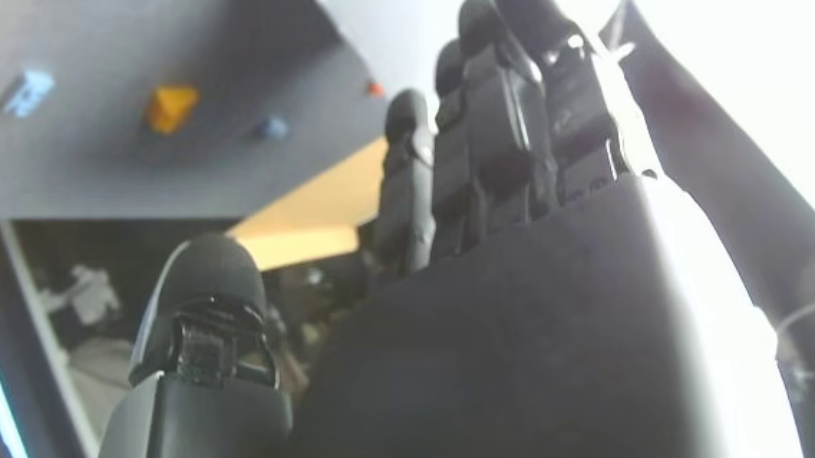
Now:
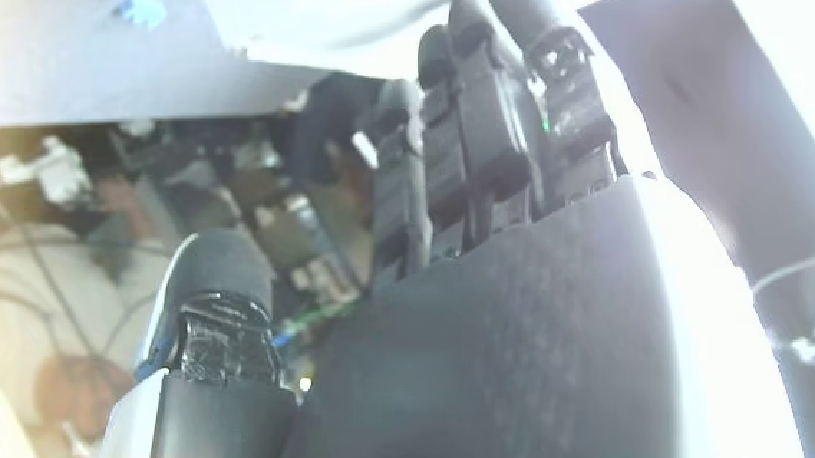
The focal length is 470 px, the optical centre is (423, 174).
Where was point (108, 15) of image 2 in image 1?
[251, 130]
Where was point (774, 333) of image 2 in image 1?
[803, 365]
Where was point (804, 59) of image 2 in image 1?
[775, 130]
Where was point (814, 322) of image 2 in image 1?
out of view
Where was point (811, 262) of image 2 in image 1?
out of view
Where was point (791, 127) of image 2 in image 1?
[781, 186]
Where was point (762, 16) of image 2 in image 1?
[735, 102]
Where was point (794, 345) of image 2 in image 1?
out of view
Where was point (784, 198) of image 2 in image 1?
[790, 247]
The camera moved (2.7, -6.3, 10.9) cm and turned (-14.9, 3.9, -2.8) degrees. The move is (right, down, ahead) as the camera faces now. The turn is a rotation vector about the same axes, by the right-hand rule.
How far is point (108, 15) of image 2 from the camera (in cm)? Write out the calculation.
In image 1: (251, 130)
Lens distortion: small
Corrected for the turn = (251, 130) rotated by (14.9, -3.9, 2.8) degrees = (207, -13)
Disparity in x = 207 - 108 = 99 px
Pixels from centre = 207 - 423 = -216 px
Depth = (focal length * move right - pixels from centre * move ahead) / disparity = (470 * 2.7 - (-216) * 10.9) / 99 = (1269 - (-2354.4)) / 99 = 3623.4 / 99 = 36.6 cm
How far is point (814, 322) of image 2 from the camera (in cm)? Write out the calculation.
In image 1: out of view, so can't triangulate
Estimated depth ~ 41.5 cm
